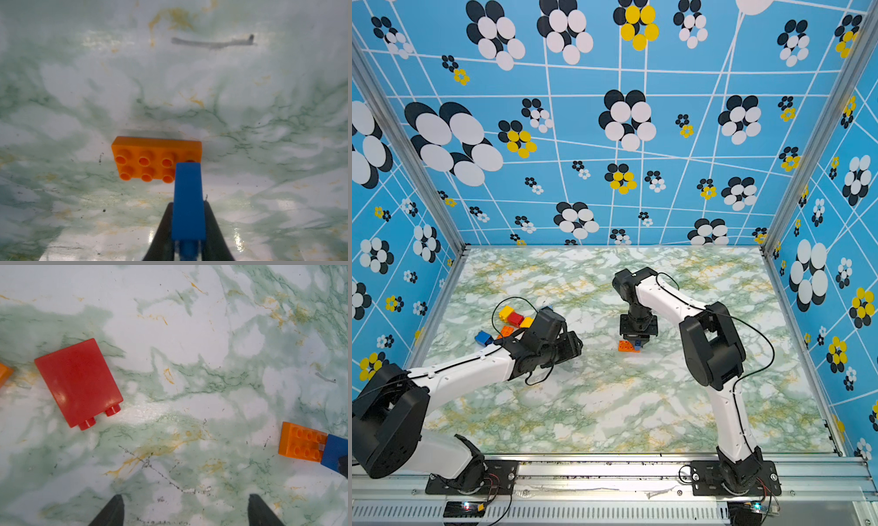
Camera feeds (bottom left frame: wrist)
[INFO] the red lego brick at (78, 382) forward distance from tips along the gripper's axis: 3.8 cm
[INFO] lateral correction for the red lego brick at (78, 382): left
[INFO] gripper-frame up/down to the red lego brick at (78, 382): up: 4.5 cm
